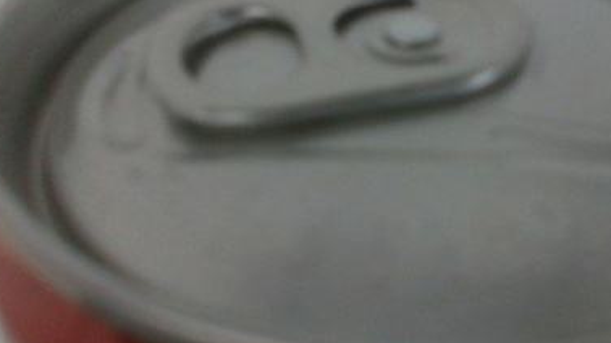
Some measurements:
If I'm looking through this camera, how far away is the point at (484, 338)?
Looks like 21.2 cm.

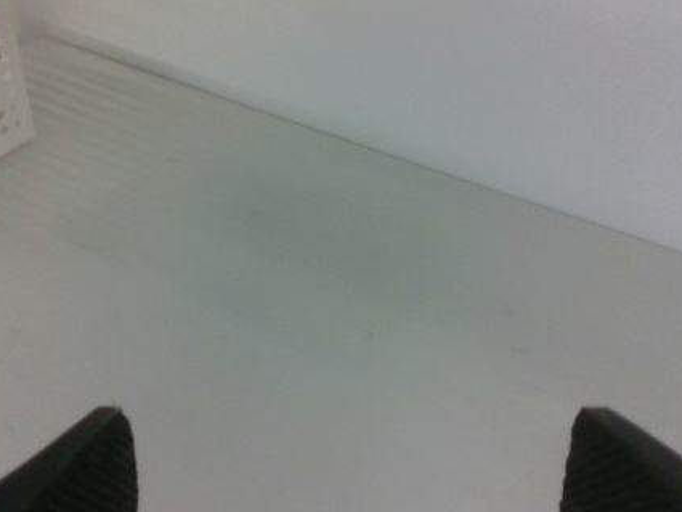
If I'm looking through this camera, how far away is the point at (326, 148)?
Looks like 68.8 cm.

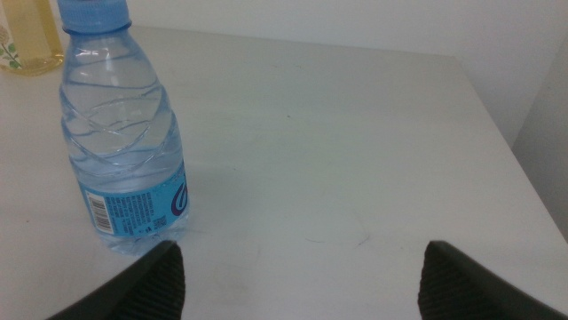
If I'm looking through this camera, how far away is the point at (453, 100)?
Looks like 49.5 cm.

